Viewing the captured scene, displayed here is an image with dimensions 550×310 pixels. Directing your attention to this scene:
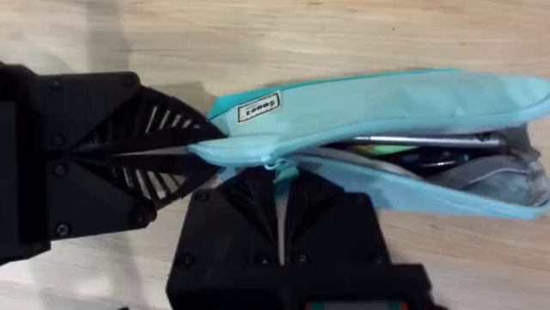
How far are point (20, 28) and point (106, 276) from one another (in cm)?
24.1

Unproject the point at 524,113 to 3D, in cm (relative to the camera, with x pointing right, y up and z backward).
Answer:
(14.5, 2.2, -18.5)

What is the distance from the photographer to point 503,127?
0.191 metres

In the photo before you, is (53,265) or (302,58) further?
(53,265)

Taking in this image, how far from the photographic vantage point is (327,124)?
0.191 m

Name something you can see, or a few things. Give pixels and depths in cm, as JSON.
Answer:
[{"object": "teal bag", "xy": [388, 95], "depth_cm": 17.7}]

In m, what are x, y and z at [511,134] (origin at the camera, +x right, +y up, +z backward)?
(0.165, 0.011, -0.222)

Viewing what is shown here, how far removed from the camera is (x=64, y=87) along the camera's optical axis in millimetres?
163

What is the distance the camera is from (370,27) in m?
0.253

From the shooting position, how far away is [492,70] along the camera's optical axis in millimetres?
245

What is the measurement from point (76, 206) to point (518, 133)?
0.281 meters

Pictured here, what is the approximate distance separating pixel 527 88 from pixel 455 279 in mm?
161

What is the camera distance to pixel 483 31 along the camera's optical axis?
0.801 feet

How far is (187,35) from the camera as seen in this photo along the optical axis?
0.269 metres

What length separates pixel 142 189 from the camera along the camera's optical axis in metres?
0.179

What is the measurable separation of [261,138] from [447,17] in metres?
0.183

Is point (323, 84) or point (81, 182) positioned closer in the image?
point (81, 182)

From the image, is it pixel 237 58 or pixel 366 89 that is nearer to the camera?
pixel 366 89
